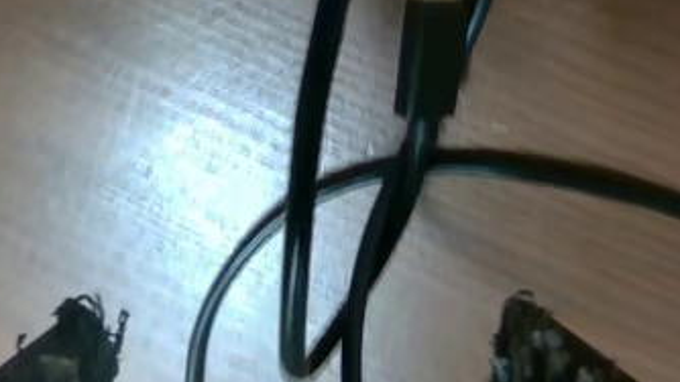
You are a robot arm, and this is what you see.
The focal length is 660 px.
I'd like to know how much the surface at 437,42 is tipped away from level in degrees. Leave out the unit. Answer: 12
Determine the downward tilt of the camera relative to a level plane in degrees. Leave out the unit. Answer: 64
